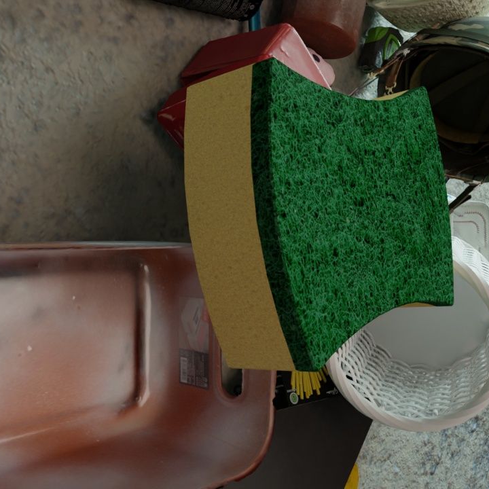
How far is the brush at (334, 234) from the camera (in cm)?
48.6
